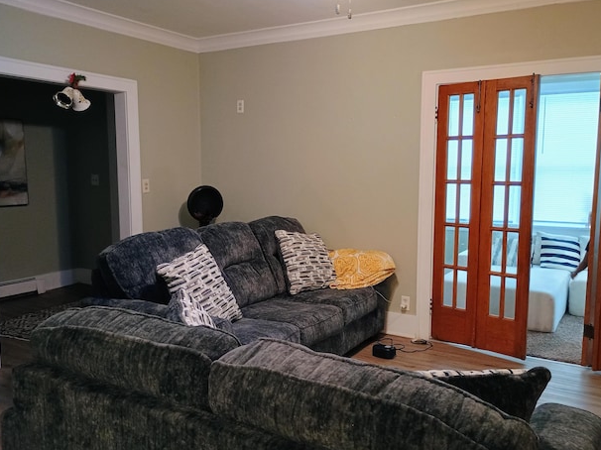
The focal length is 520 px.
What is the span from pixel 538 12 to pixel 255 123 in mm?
2453

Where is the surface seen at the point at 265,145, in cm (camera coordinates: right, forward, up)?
(-32, 477, 73)

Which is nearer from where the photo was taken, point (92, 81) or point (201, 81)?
point (92, 81)

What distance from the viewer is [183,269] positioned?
296cm

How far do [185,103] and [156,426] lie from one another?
408 centimetres

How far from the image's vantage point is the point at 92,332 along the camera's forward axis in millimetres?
1432

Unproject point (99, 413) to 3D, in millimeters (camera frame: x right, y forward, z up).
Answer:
(-528, 1369, -497)

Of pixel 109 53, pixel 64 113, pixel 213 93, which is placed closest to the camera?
pixel 109 53

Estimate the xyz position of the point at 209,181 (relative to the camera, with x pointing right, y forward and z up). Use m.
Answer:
(-0.89, 5.14, 0.42)

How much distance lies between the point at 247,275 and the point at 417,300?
1.44 metres

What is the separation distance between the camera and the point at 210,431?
1189mm

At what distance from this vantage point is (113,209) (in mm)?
5705

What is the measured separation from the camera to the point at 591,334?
352 centimetres

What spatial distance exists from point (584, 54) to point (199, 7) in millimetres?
2685

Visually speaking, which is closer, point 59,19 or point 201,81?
point 59,19

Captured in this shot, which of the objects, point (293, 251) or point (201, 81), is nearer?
point (293, 251)

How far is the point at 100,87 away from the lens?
13.5ft

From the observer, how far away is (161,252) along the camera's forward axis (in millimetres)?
3069

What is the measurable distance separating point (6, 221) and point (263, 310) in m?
3.58

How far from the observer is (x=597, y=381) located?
3347mm

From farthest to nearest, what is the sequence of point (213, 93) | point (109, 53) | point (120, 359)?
point (213, 93) > point (109, 53) > point (120, 359)

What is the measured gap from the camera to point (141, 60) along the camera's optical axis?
4.45 metres

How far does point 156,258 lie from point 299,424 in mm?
2136
